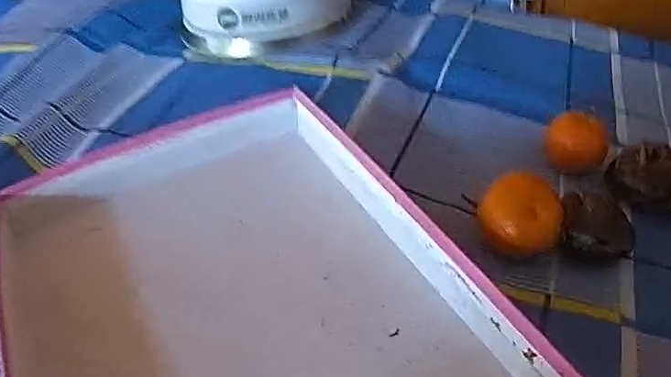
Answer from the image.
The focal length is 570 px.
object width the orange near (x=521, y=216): 4.1 cm
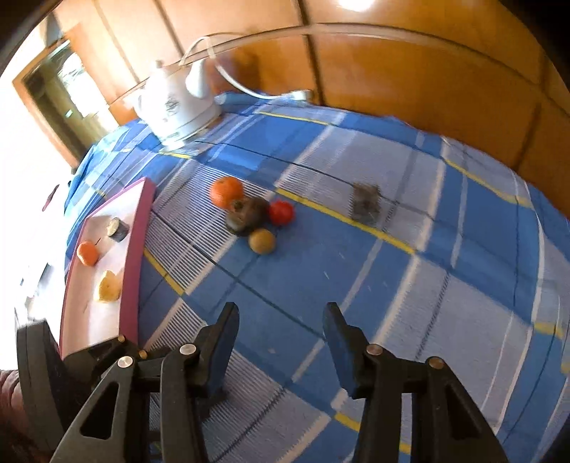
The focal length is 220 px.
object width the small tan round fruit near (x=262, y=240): 2.5 cm
